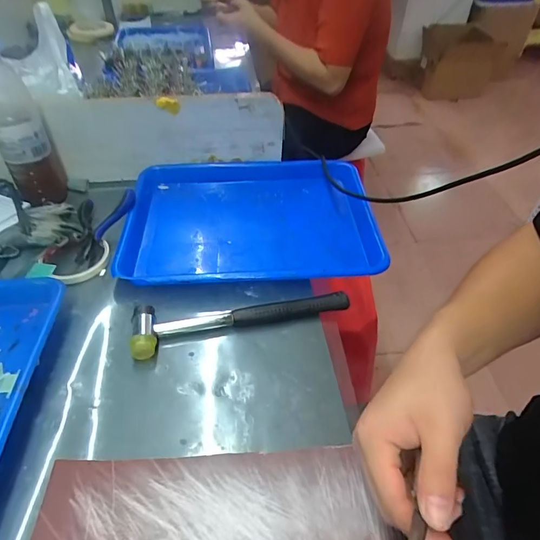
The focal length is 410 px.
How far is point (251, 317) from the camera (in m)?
0.449
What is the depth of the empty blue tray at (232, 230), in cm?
57.2
